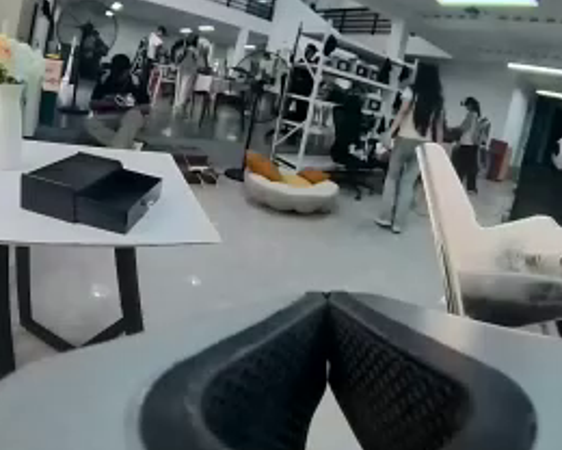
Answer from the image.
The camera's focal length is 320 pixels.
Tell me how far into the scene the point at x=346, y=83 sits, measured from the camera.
About 4054 mm

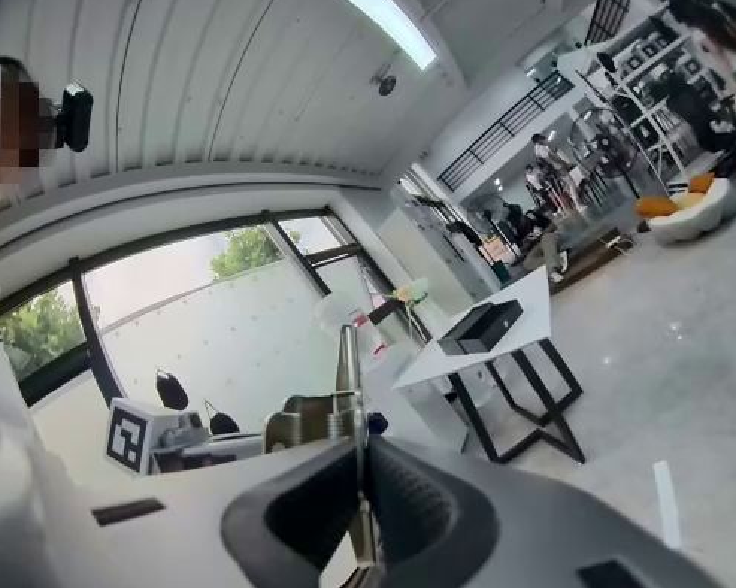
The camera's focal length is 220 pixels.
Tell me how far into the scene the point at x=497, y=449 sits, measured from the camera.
About 1016 mm

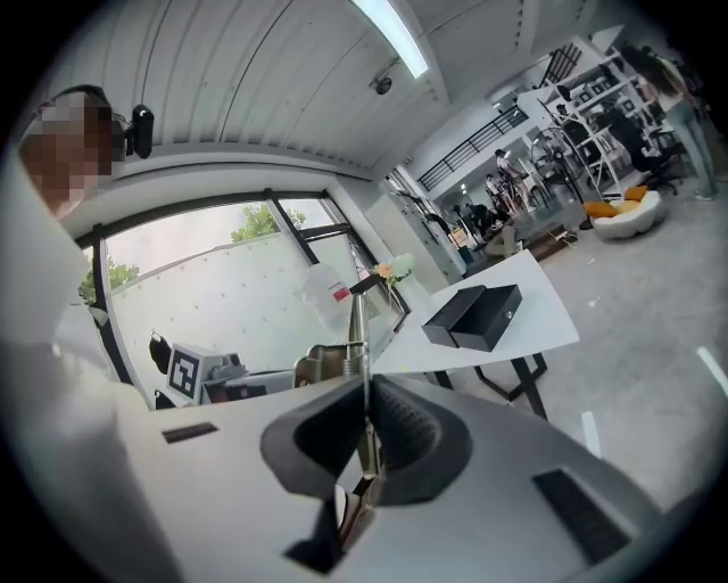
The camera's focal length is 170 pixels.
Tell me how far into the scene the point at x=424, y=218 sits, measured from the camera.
About 2527 mm

